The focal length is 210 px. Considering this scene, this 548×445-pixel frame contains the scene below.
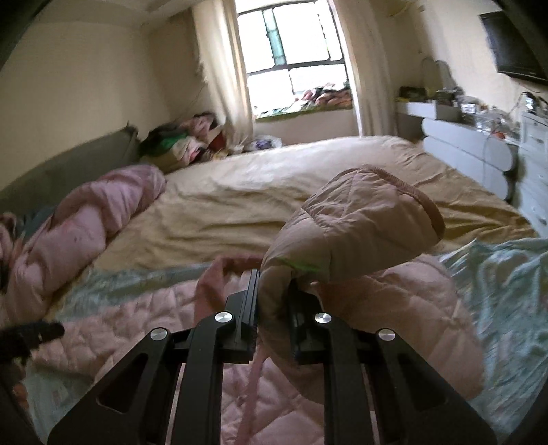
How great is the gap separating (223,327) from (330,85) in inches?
112.36

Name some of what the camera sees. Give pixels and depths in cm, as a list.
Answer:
- sleeve (356, 226): 9.5 cm

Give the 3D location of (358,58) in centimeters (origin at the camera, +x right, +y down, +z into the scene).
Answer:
(95.1, -185.6, 163.8)

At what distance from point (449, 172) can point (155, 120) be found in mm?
2838

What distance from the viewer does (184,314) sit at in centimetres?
31.0

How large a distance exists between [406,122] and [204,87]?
2497 millimetres

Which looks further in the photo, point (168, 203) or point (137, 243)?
point (168, 203)

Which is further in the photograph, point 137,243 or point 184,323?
point 137,243

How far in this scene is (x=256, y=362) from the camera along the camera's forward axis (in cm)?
22.7

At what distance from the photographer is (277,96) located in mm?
2538

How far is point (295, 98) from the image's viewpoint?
2.377 m

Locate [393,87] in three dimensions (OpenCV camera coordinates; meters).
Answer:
(1.458, -1.651, 1.814)

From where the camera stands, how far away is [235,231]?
1.842 feet

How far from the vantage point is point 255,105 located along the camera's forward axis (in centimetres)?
253.5

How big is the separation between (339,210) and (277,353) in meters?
0.084

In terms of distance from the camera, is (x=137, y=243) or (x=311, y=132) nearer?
(x=137, y=243)

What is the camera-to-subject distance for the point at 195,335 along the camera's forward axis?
0.199ft

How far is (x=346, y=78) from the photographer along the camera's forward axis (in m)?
2.300
